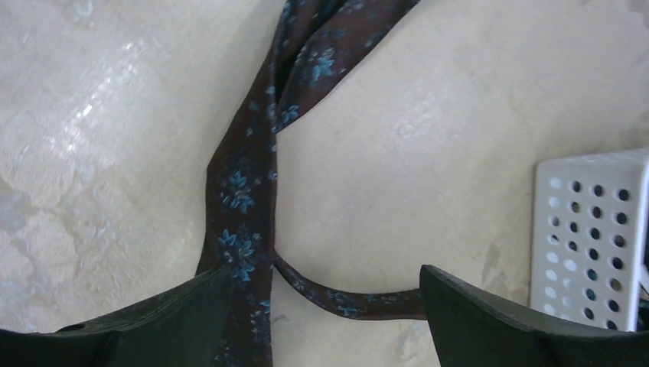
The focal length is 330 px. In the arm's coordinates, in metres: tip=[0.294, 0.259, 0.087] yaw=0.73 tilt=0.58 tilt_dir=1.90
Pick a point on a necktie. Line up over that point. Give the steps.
Necktie: pixel (330, 30)
Where the gripper would land: (294, 216)
Offset right in the image ≈ 0.023 m
Offset up in the image ≈ 0.117 m
Image right, in the arm's axes = (cos(yaw), sin(yaw)) = (cos(0.73), sin(0.73)) = (0.745, 0.667)
Image up, in the arm's axes = (-sin(yaw), cos(yaw)) = (-0.667, 0.745)
Move = offset right × image right + offset up × image up = 0.023 × (0.745, 0.667) + 0.117 × (-0.667, 0.745) = (-0.061, 0.103) m
Target = tip + move = (0.294, 0.259) + (-0.061, 0.103) = (0.233, 0.362) m
Distance to move = √((-0.061)² + 0.103²) = 0.120 m
Lined up already (within 0.02 m)? 0.120 ≥ 0.02, so no
